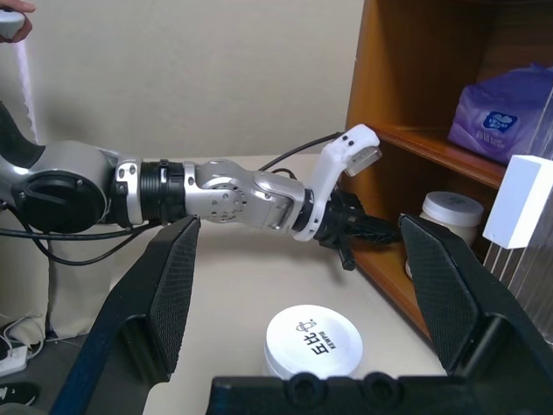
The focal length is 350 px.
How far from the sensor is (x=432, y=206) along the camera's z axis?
1.024 ft

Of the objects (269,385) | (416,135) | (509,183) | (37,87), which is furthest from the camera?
(37,87)

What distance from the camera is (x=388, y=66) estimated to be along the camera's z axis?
13.80 inches

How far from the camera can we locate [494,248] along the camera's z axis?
23.1 centimetres

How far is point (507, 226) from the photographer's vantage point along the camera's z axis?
202 millimetres

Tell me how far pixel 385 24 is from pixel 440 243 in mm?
317

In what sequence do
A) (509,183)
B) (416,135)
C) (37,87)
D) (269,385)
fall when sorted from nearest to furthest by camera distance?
(269,385)
(509,183)
(416,135)
(37,87)

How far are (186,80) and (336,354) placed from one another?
0.849 meters

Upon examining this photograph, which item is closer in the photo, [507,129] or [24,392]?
[507,129]

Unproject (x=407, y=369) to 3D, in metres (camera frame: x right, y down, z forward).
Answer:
(0.113, 0.140, 0.299)

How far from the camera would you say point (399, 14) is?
1.096 ft

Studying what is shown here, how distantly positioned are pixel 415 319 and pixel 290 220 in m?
0.150

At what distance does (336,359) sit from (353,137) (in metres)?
0.208

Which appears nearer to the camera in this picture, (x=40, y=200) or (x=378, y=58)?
(x=40, y=200)

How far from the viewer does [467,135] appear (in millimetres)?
293

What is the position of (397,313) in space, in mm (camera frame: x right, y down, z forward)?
(125, 109, 358)

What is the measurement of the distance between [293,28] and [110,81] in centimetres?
47.9

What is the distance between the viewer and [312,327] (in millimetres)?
194

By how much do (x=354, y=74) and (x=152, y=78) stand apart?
2.191 ft

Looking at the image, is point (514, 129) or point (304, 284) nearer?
point (514, 129)

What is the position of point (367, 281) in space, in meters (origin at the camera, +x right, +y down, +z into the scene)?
(0.105, 0.085, 0.401)

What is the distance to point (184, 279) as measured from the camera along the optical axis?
9.3cm

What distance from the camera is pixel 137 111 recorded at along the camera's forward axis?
88.3cm
